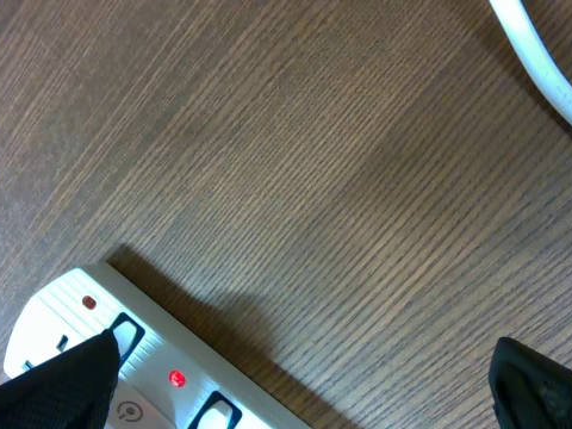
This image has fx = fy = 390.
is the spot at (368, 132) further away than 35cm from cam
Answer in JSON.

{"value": false}

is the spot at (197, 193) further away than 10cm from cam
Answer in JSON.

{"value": true}

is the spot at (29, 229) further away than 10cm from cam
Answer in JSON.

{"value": true}

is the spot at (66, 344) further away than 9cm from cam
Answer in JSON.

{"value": true}

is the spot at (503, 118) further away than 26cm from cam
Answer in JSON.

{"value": false}

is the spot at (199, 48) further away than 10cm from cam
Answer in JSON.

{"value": true}

